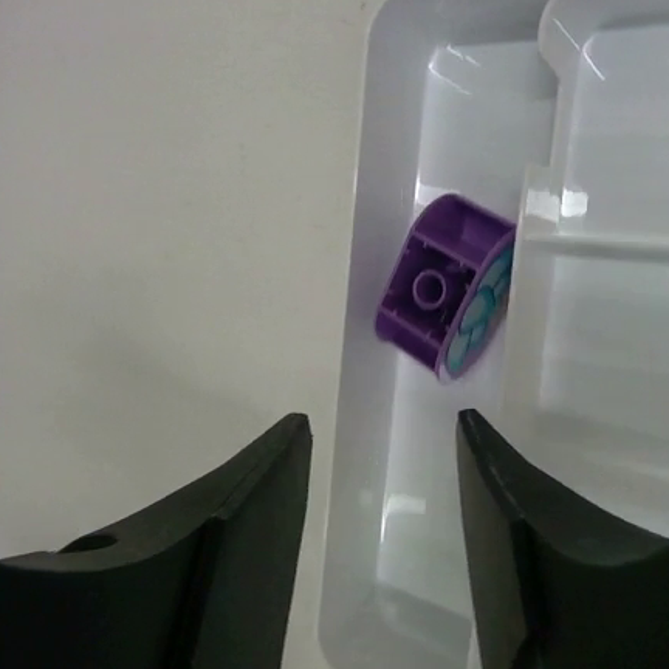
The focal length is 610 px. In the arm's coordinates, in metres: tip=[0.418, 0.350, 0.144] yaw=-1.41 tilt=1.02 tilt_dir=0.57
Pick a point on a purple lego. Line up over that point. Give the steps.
Purple lego: at (443, 301)
Going straight down, the gripper lands at: (513, 401)
Gap right in the image ≈ -0.019 m
Gap up in the image ≈ 0.035 m
Image right, in the arm's axes = (cos(yaw), sin(yaw)) = (cos(-1.41), sin(-1.41)) = (0.160, -0.987)
Image up, in the arm's axes = (-sin(yaw), cos(yaw)) = (0.987, 0.160)
Move = gap right · image right + gap up · image up = -0.019 · (0.160, -0.987) + 0.035 · (0.987, 0.160) = (0.032, 0.024) m
Goal = tip + move = (0.418, 0.350) + (0.032, 0.024) = (0.450, 0.374) m
Distance to move = √(0.032² + 0.024²) = 0.040 m
Already lined up (within 0.02 m)? 0.040 ≥ 0.02, so no
